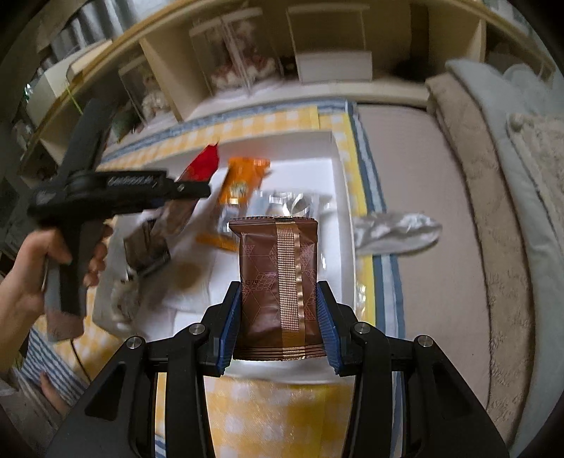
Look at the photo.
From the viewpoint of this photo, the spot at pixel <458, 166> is 25.6 cm away.
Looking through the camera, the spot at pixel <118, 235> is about 26.6 cm away.
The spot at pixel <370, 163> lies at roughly 28.1 cm from the camera.
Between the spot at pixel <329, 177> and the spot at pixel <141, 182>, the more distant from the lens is the spot at pixel <329, 177>.
